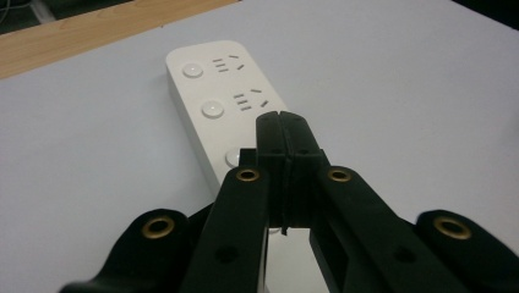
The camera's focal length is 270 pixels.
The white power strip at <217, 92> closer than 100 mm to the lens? No.
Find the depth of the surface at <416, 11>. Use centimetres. Approx. 37.5 cm.
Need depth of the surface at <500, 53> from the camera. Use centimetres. Approx. 33.5 cm.
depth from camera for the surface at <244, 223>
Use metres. Approx. 0.060 m.
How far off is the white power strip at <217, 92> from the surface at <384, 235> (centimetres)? Approx. 16.3 cm.
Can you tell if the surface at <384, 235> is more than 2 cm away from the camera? Yes.
